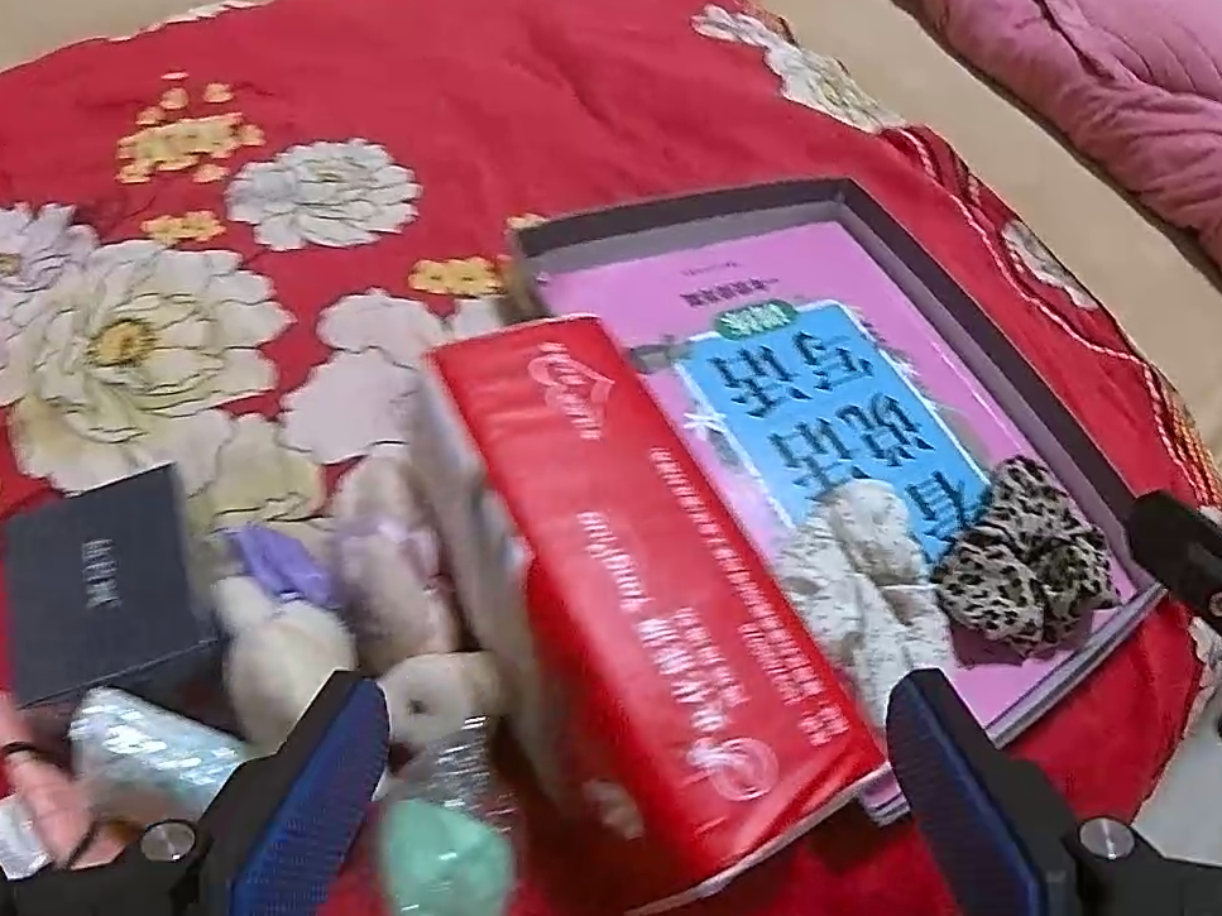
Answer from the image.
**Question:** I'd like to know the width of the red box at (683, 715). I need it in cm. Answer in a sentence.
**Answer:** A gripper closing on the red box at (683, 715) needs an opening of about 7.9cm.

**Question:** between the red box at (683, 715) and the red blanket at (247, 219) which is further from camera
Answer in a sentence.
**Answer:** From the camera's viewpoint, the farther of the red box at (683, 715) and the red blanket at (247, 219) is the red blanket.

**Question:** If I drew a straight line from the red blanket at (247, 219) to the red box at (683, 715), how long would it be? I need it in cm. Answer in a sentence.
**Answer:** The segment joining the red blanket at (247, 219) and the red box at (683, 715) has a length of 36.0cm.

